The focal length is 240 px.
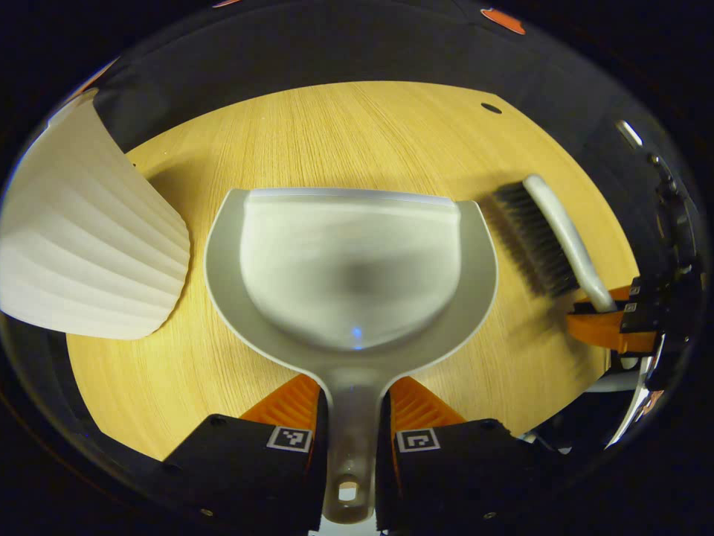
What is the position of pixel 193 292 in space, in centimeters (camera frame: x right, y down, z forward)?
(-15.3, 2.6, 18.4)

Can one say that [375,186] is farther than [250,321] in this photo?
Yes

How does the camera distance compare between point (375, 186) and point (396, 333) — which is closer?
point (396, 333)

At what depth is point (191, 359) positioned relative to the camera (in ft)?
0.538

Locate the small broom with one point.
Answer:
(543, 231)

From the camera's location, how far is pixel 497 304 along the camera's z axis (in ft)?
0.633

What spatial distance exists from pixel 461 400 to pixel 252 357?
0.605 ft

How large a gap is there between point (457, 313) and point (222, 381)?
0.654ft

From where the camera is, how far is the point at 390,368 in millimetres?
116

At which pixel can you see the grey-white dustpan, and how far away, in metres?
(349,276), 0.164 metres

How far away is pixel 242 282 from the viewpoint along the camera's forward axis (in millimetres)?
153

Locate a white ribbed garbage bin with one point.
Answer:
(90, 246)

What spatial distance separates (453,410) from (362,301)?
9.8 cm

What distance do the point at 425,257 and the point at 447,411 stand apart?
4.68 inches

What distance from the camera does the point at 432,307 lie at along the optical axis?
0.512ft

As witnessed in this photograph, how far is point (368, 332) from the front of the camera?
0.494 feet

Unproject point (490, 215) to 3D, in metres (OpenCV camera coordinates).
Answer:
(0.146, -0.065, 0.224)

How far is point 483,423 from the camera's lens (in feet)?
0.202

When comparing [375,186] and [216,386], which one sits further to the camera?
[375,186]

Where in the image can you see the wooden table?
(349,135)

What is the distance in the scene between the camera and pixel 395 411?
0.278 ft
